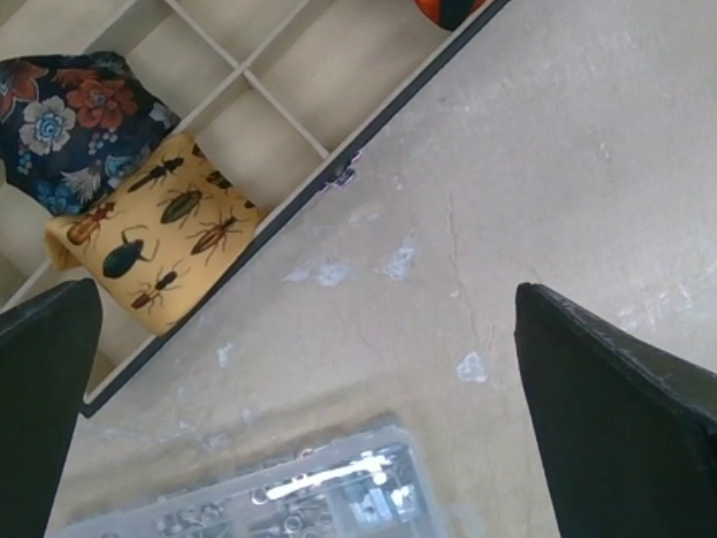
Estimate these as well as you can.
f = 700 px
sideways offset the fabric seen at (70,120) vs gripper
=> Left by 11 centimeters
How far forward, along the gripper's axis, is the fabric seen at (70,120) from the tips of the jaws?
=> About 14 centimeters
